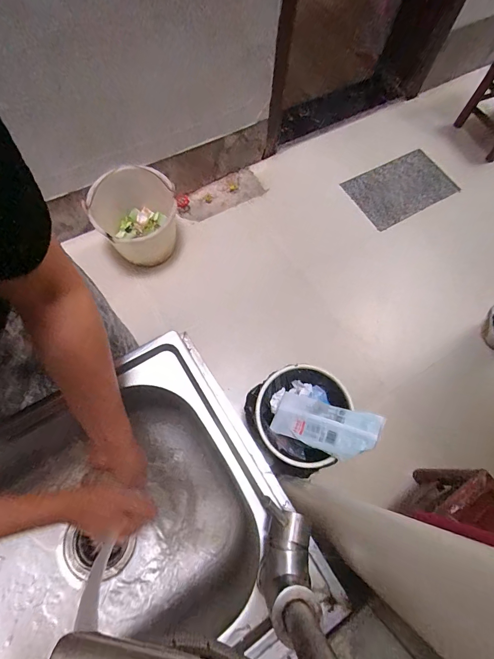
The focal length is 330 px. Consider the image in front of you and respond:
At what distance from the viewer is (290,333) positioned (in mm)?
1407

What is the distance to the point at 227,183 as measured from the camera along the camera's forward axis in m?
1.45

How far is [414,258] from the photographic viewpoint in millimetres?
1413

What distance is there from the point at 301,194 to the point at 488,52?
4.342 feet

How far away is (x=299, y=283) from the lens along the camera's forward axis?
4.683 feet

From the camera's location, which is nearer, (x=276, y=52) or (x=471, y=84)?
(x=276, y=52)

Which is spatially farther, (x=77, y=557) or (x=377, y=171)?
(x=377, y=171)

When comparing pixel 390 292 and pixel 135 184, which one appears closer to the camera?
pixel 135 184

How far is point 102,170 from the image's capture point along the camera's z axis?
44.26 inches

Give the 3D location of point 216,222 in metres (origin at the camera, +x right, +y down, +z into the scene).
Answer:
(-0.130, -0.456, 1.412)

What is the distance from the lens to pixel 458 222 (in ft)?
4.58

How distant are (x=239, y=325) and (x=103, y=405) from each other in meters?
0.99

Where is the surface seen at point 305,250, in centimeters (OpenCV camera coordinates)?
(25.0, -33.7, 140.9)

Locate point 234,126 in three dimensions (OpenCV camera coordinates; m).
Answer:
(-0.048, -0.775, 1.263)

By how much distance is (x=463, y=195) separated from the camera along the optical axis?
1.42 m

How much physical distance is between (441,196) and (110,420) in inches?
63.05

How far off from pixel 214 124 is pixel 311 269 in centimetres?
67.3

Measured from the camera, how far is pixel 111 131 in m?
1.14

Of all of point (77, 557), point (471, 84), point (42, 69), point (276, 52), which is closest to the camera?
point (77, 557)

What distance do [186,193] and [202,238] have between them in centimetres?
20.4

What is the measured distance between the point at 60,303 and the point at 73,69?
1.05 meters

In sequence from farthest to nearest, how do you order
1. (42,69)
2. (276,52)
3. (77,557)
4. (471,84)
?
(471,84) > (276,52) > (42,69) > (77,557)

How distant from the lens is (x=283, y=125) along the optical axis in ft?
4.86
